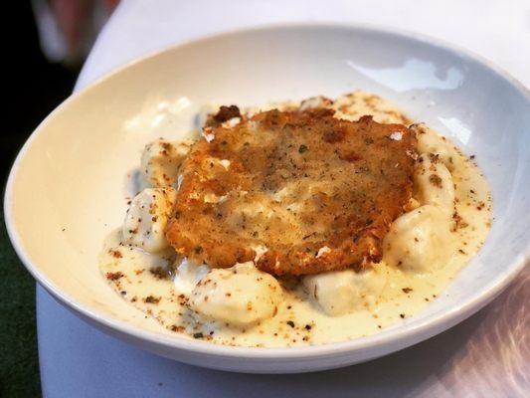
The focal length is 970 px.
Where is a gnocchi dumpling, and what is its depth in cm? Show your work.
Position in the image: (237, 296)
Edges: (190, 298), (282, 294)
Size in pixels = √((282 − 190)² + (298 − 294)²) = 92 px
True size ≈ 3.6 cm
Distance from the camera = focal length × true size / size in pixels = 970 × 3.6 / 92 = 38.0 cm
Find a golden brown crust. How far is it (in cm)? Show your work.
Position in the image: (293, 192)
Edges: (174, 214), (411, 170)
Size in pixels = √((411 − 174)² + (214 − 170)²) = 241 px
True size ≈ 10.7 cm
Distance from the camera = focal length × true size / size in pixels = 970 × 10.7 / 241 = 43.1 cm
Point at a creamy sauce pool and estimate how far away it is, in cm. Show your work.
Position in the image: (299, 300)
Edges: (123, 298), (481, 244)
Size in pixels = √((481 − 123)² + (298 − 244)²) = 362 px
True size ≈ 14.7 cm
Distance from the camera = focal length × true size / size in pixels = 970 × 14.7 / 362 = 39.4 cm
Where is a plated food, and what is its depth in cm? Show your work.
Position in the image: (296, 223)
Edges: (102, 253), (487, 193)
Size in pixels = √((487 − 102)² + (253 − 193)²) = 390 px
True size ≈ 16.9 cm
Distance from the camera = focal length × true size / size in pixels = 970 × 16.9 / 390 = 42.0 cm
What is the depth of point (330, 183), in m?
0.436
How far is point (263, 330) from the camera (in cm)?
37.9
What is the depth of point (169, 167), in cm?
47.0
